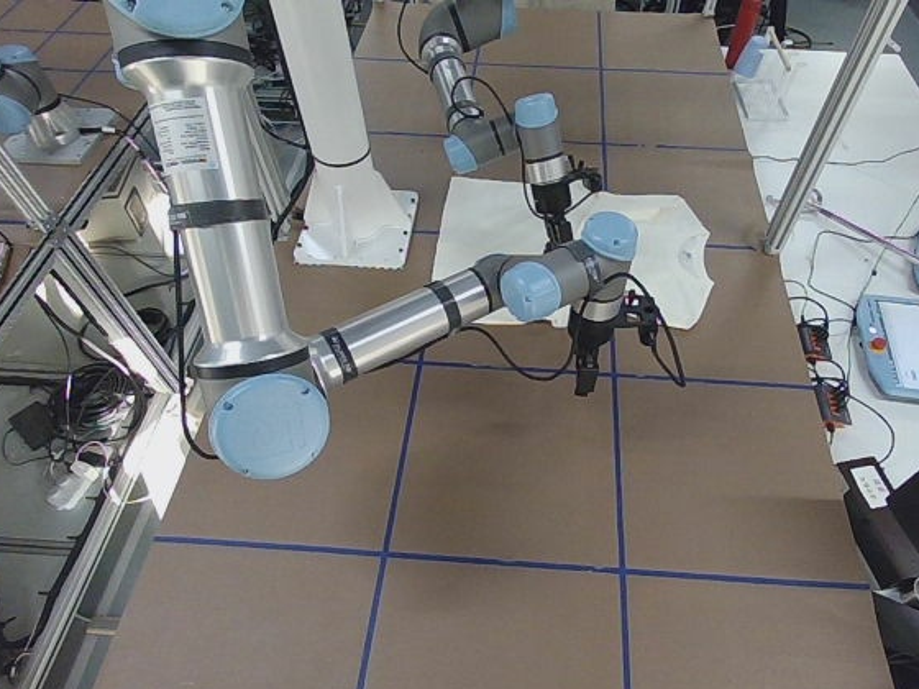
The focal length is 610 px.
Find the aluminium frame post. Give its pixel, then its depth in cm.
(877, 27), 101.6 cm
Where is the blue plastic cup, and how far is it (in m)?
(747, 64), 1.978 m
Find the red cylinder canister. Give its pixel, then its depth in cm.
(745, 23), 200.7 cm
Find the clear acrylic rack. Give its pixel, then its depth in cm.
(765, 95), 197.6 cm
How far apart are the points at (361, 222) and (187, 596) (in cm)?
85.0
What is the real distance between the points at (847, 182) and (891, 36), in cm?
83.2
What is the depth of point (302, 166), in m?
1.356
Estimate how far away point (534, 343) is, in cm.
127.9
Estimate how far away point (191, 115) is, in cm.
55.4
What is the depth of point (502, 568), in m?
1.004
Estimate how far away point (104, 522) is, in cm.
178.7
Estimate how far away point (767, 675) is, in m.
0.911
